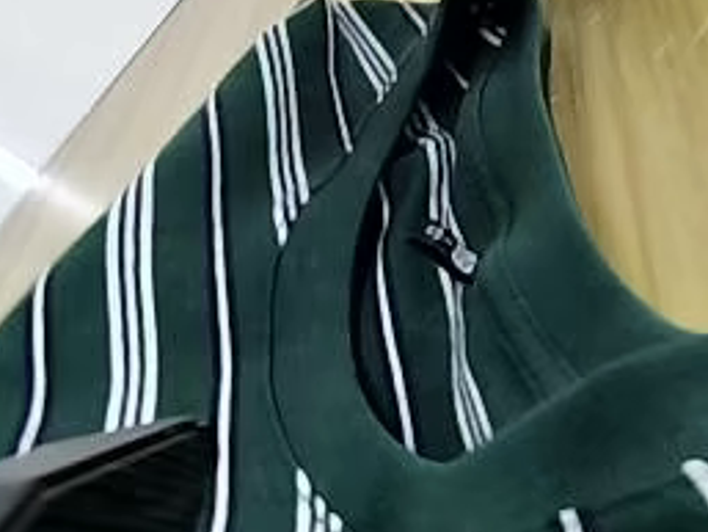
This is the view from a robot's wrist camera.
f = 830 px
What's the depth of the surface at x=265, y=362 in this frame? About 20 centimeters
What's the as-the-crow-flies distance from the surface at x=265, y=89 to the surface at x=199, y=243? About 6 centimeters
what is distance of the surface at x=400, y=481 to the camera About 13 centimeters
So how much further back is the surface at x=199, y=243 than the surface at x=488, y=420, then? About 11 centimeters
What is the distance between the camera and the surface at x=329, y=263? About 20 centimeters
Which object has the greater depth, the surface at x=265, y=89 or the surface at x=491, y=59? The surface at x=265, y=89
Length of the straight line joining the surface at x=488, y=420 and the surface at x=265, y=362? About 8 centimeters
